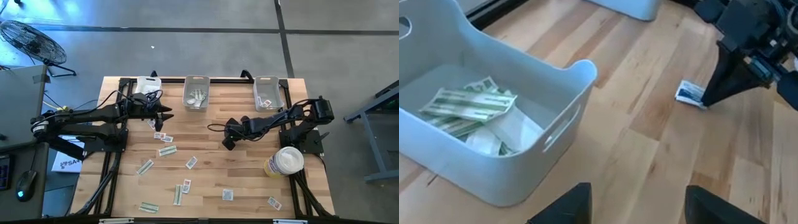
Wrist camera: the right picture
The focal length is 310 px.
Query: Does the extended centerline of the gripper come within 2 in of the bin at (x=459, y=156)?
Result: nope
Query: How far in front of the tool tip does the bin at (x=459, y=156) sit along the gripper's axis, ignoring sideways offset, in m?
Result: 0.105 m
